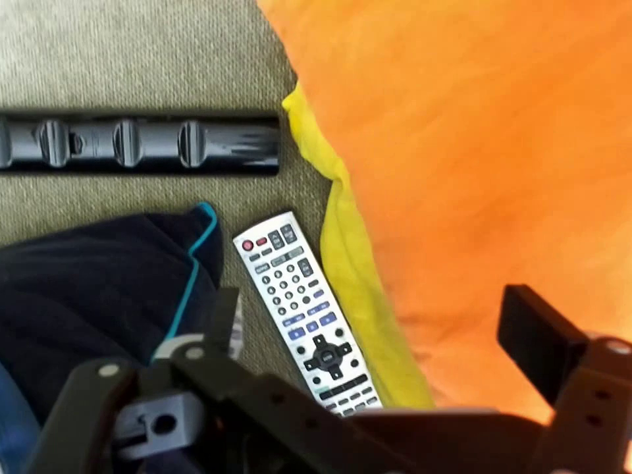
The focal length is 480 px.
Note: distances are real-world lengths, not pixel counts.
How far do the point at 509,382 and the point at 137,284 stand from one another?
0.630 feet

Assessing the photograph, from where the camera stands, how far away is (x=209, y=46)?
340 millimetres

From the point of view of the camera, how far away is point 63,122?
1.060 feet

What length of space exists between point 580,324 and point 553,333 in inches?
2.06

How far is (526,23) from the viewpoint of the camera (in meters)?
0.18

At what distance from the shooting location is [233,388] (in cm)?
9.4

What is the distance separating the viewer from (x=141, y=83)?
1.120 feet

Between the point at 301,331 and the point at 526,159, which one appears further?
the point at 301,331

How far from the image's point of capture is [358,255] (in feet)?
1.05

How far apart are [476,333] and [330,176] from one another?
0.15 metres

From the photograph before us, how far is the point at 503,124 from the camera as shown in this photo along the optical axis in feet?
0.59

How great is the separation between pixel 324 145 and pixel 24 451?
21.2 centimetres

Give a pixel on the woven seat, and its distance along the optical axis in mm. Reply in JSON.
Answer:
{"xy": [122, 66], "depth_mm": 338}

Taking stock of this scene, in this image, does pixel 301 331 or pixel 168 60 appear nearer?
pixel 168 60

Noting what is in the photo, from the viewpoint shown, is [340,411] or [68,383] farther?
[340,411]

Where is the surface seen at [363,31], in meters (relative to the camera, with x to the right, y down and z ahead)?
(0.019, -0.086, 0.205)

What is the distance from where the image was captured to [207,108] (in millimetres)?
350

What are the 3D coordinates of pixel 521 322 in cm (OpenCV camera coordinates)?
(6.1, 2.6, 14.9)
